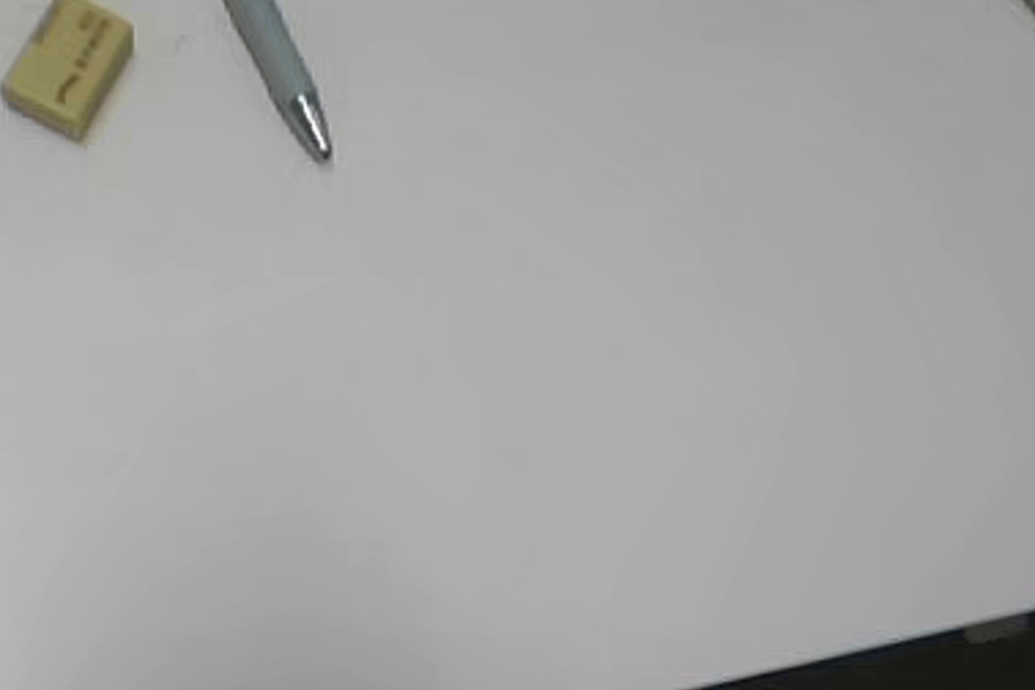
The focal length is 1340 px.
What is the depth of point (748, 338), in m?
0.366
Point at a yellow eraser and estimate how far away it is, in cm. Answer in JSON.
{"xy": [72, 56], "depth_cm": 34.1}
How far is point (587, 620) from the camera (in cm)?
34.1
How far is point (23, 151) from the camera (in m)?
0.344
